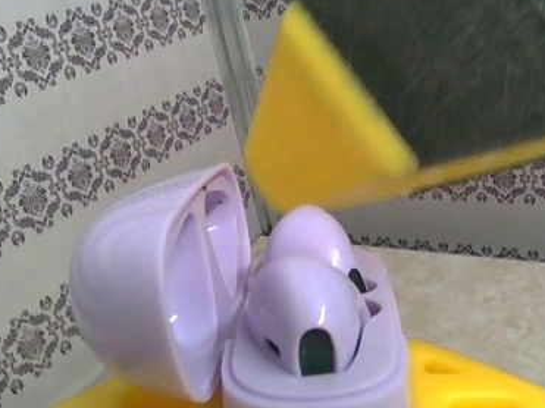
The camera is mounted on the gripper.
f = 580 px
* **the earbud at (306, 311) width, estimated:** 0.013 metres
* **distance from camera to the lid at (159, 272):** 0.059 metres
